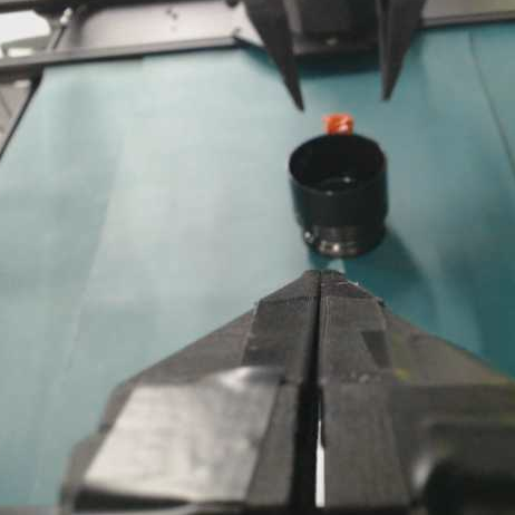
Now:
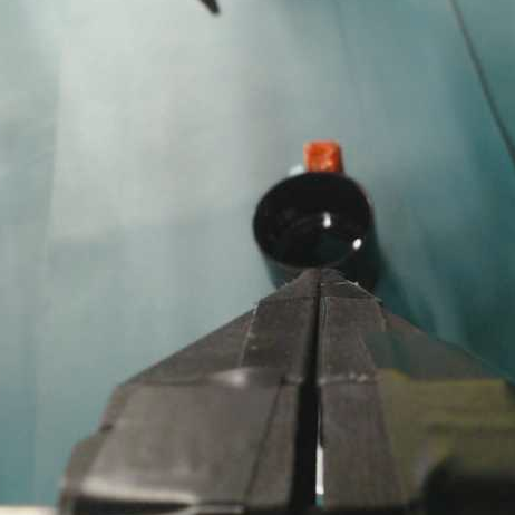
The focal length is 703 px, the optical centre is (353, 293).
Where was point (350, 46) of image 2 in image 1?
[399, 159]
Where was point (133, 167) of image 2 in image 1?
[176, 245]
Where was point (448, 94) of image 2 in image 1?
[492, 208]
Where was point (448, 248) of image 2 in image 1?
[484, 349]
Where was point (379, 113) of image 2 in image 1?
[423, 219]
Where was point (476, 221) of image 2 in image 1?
[514, 326]
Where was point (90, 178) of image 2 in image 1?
[133, 251]
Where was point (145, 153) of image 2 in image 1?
[190, 234]
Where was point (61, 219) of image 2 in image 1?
[98, 285]
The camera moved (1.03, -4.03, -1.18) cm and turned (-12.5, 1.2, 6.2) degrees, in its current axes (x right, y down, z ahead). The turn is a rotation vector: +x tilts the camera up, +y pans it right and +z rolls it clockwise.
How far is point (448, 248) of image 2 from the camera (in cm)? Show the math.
Same point in image 1: (484, 349)
Lens distortion: small
Corrected for the turn = (484, 349) rotated by (12.5, -1.2, -6.2) degrees = (467, 181)
Parallax in y = 181 - 248 = -67 px
Pixels from centre = 181 - 293 = -112 px
Depth = (focal length * move down - pixels from centre * move ahead) / parallax = (703 * (-4.03) - (-112) * (-1.18)) / (-67) = (-2833.09 - 132.16) / (-67) = -2965.25 / (-67) = 44.3 cm
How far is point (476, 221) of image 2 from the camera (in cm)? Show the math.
Same point in image 1: (514, 326)
Lens distortion: small
Corrected for the turn = (514, 326) rotated by (12.5, -1.2, -6.2) degrees = (495, 155)
Parallax in y = 155 - 221 = -66 px
Pixels from centre = 155 - 293 = -138 px
Depth = (focal length * move down - pixels from centre * move ahead) / parallax = (703 * (-4.03) - (-138) * (-1.18)) / (-66) = (-2833.09 - 162.84) / (-66) = -2995.93 / (-66) = 45.4 cm
